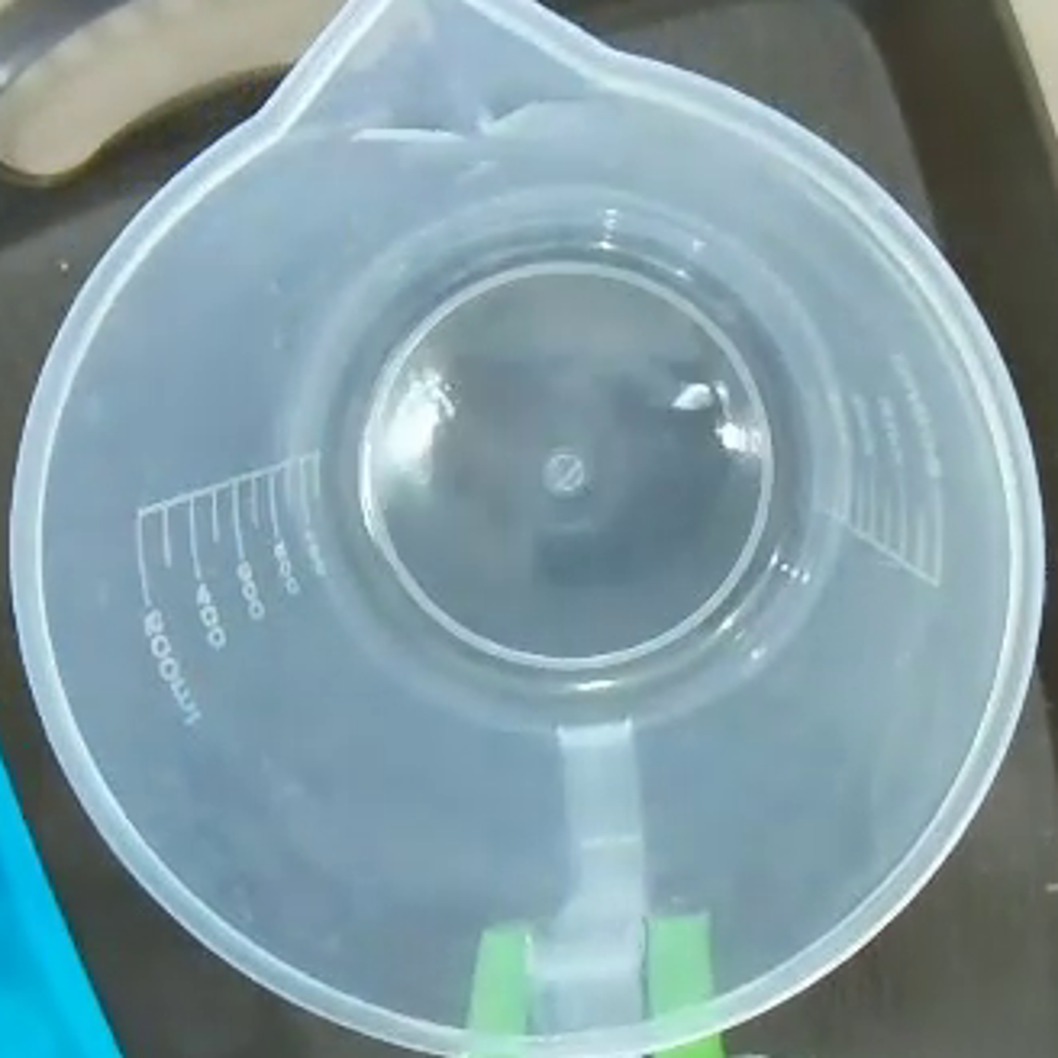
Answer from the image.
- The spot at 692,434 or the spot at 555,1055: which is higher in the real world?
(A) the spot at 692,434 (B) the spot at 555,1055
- B
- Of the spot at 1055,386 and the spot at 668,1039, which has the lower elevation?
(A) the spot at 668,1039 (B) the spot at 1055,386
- B
